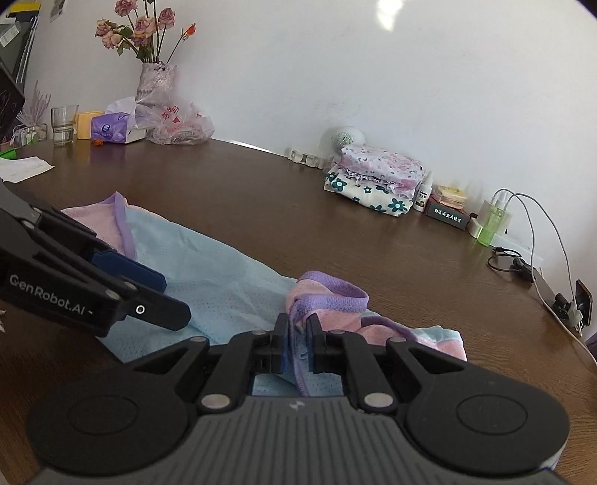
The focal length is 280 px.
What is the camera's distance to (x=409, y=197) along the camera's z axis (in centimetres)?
46.8

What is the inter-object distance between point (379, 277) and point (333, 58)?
2.007 feet

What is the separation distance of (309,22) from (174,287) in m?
0.758

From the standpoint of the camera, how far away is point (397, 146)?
63.7 centimetres

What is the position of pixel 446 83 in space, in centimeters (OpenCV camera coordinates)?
(36.3, -41.4, 52.1)

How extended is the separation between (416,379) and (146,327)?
0.161 meters

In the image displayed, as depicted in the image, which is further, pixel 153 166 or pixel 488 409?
pixel 153 166

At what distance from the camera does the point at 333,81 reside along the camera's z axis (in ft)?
2.040

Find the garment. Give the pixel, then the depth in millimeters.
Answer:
(209, 276), 215 millimeters

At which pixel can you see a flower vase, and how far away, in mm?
(157, 75), 678 mm

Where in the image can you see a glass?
(64, 123)

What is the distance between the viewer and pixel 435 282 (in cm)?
30.9

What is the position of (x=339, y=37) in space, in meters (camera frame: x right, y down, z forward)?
(0.107, -0.561, 0.561)

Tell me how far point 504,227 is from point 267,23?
82.5 centimetres

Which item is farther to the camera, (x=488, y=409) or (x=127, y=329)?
(x=127, y=329)

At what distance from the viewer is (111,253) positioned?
0.475 feet

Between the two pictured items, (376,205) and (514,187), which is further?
(514,187)

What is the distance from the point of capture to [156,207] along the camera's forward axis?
12.21 inches

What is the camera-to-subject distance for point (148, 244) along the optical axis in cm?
23.7

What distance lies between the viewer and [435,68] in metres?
0.514
